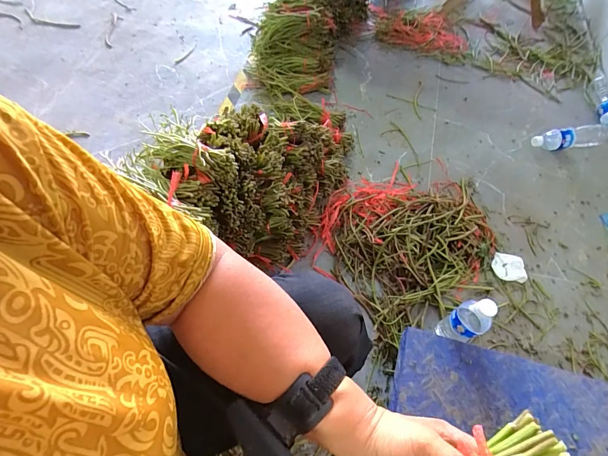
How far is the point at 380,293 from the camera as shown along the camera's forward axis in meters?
0.84

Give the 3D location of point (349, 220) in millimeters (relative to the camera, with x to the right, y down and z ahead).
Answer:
(126, -20, 930)

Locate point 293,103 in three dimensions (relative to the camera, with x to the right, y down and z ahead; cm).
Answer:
(-3.2, -40.8, 111.0)

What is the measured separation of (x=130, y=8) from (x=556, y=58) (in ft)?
6.26

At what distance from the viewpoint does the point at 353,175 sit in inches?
40.69

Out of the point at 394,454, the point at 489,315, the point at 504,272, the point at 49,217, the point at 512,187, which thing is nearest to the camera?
the point at 49,217

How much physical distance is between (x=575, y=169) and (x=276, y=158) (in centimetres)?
98.7

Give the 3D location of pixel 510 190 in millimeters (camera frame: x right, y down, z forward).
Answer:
(632, -113, 1015)

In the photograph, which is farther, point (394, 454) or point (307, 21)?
point (307, 21)

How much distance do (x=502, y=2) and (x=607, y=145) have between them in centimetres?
98.9

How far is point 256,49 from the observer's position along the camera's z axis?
133.0 cm

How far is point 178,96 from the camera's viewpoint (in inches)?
49.46

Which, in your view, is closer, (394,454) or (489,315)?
(394,454)

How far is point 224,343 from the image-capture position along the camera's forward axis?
0.919 ft

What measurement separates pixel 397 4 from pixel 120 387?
1.87 meters

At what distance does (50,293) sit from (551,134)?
1.37m

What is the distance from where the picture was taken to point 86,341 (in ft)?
0.59

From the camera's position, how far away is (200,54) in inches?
55.36

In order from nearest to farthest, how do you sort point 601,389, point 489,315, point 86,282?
1. point 86,282
2. point 489,315
3. point 601,389

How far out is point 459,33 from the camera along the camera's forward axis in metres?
1.49

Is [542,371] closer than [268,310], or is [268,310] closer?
[268,310]

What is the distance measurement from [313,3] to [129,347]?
136.3 centimetres

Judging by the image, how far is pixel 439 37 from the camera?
1449 millimetres
